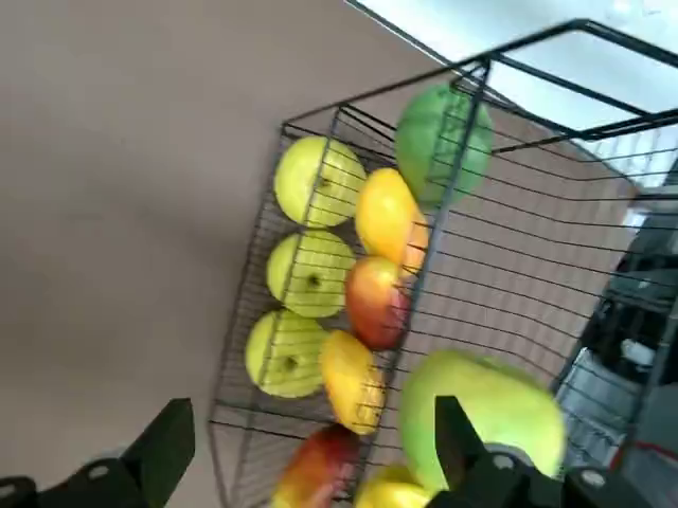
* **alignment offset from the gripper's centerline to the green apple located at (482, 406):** Right: 0.080 meters, then down: 0.027 meters.
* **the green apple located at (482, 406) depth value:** 0.205 meters.
